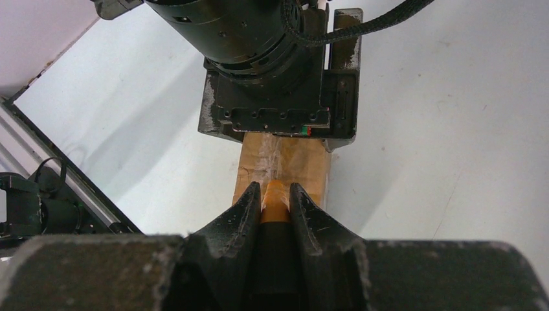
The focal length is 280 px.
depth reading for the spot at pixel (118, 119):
0.462m
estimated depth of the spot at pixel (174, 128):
0.448m
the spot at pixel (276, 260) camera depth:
0.083m
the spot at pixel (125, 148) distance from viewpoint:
0.448m
